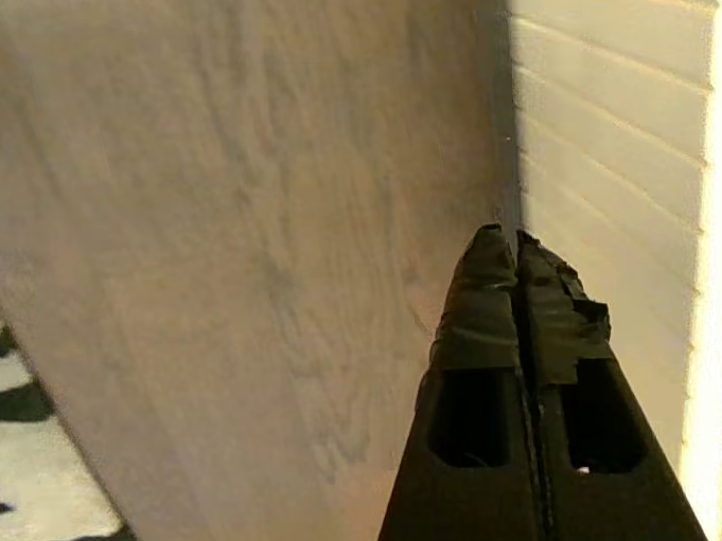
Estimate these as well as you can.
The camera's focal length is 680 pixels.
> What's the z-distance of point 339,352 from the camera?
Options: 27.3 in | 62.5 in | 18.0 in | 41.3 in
27.3 in
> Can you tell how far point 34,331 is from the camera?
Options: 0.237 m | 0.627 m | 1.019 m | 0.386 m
0.627 m
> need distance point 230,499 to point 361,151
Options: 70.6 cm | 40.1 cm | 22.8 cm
40.1 cm
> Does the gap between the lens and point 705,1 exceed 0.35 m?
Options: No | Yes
No
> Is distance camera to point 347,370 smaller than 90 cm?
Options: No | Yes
Yes
